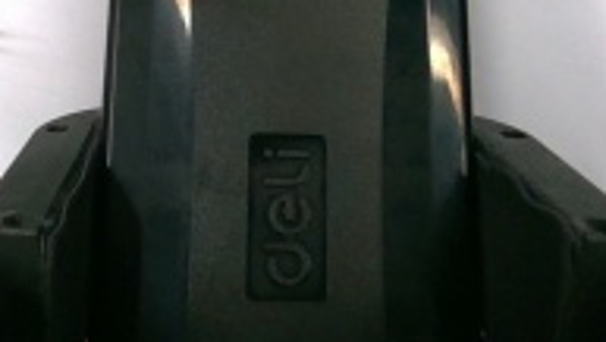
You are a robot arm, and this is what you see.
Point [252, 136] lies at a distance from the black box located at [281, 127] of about 3 millimetres.
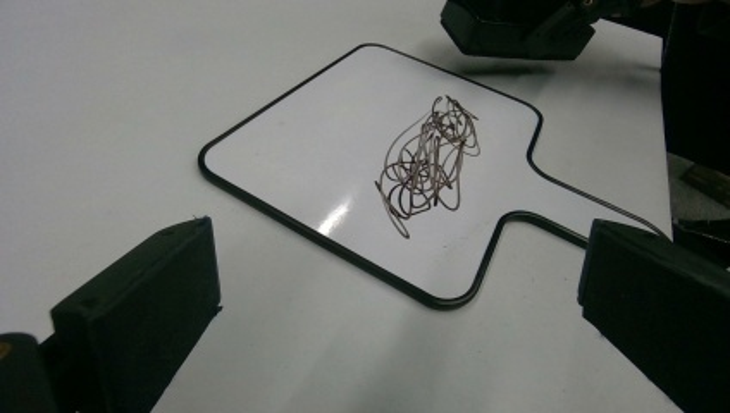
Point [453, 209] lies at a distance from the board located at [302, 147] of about 93 millimetres.
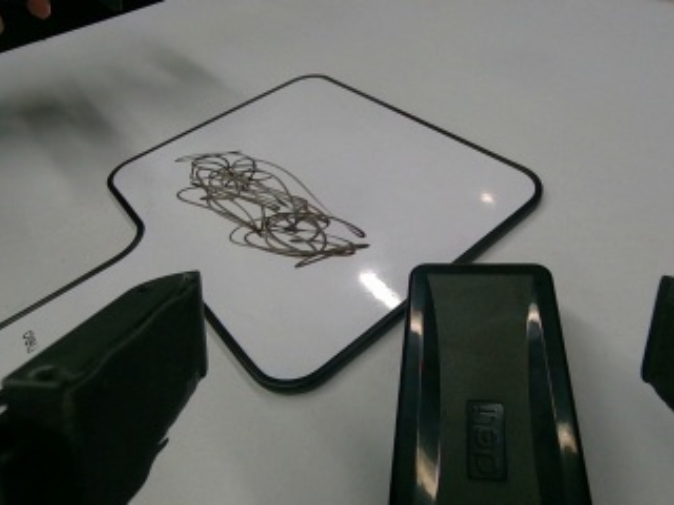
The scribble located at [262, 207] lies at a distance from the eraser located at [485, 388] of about 150 millimetres.
